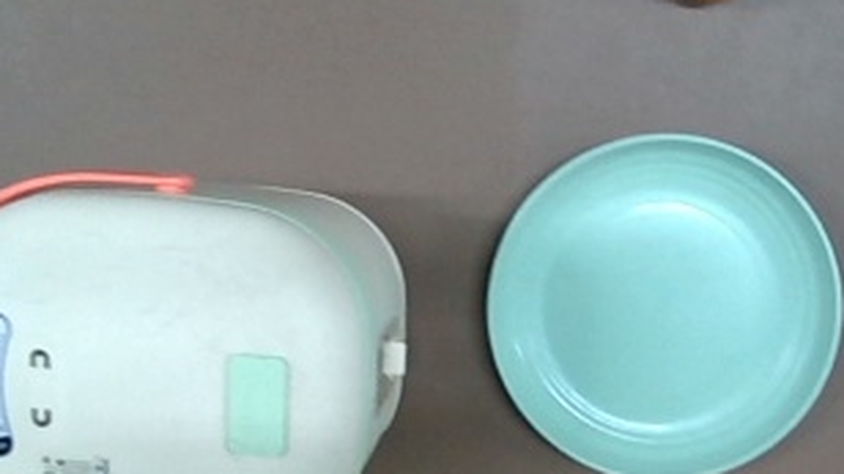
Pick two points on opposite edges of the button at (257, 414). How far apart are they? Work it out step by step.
Physical size ≈ 4.4 cm
Edges: (257, 354), (257, 456)
Apparent size = 456 − 354 = 102 px
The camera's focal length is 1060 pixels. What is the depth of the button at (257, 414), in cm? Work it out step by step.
Depth = focal length × physical size / apparent size = 1060 × 4.4 / 102 = 45.7 cm
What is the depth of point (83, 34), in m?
0.60
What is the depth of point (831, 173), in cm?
60.4
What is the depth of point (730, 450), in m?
0.62
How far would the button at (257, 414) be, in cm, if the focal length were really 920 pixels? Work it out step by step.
Depth = focal length × physical size / apparent size = 920 × 4.4 / 102 = 39.7 cm
